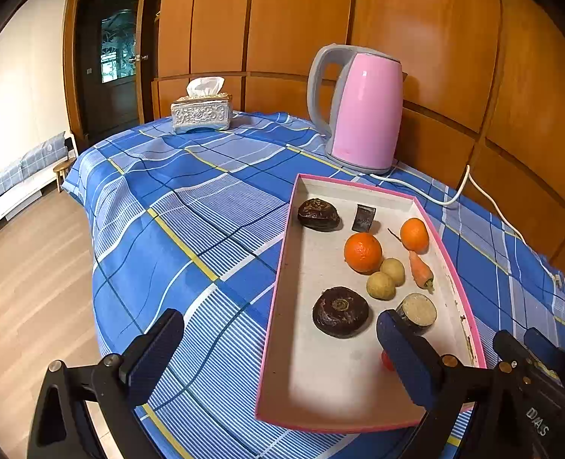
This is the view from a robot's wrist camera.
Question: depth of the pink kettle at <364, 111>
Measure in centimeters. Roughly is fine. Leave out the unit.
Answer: 35

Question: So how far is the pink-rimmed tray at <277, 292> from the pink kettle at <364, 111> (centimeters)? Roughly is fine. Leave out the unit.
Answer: 35

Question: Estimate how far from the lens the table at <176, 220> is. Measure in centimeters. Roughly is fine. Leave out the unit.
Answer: 27

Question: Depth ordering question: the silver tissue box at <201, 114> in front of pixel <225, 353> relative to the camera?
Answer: nope

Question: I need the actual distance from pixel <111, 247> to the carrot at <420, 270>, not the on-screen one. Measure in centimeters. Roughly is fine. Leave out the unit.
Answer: 39

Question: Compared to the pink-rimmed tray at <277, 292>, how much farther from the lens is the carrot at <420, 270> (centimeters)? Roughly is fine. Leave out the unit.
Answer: 4

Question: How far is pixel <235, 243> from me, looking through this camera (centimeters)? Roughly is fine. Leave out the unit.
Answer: 25

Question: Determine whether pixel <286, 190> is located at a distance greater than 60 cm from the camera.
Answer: nope

